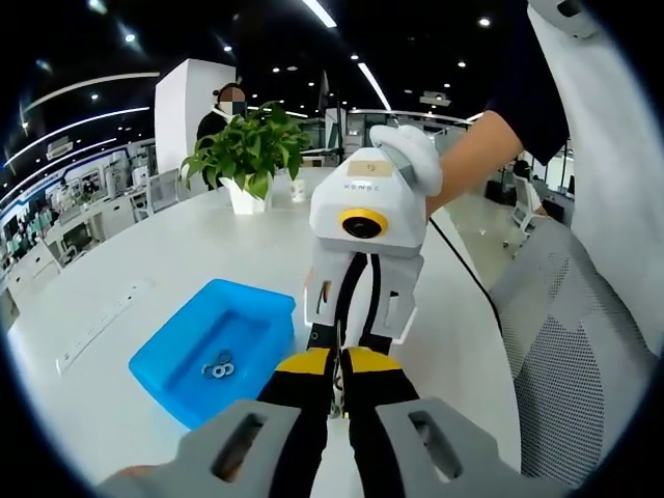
For my depth test, please say which of point (439, 121) and point (212, 285) is the farther object.
=> I think point (439, 121).
How far into the scene is point (437, 193), counting from the camera, in centimetres? Roughly is fine.
=> It's 13 cm away.
Give me the direct distance from point (471, 298) to point (212, 285). (in centimetres) Roughly is fine.
=> I'd say 37 cm.
Estimate the camera's range to point (471, 298). (in centimetres) Roughly is fine.
=> It's 29 cm away.
depth of point (421, 348)
(in centimetres) Roughly is fine.
=> Maybe 22 cm.
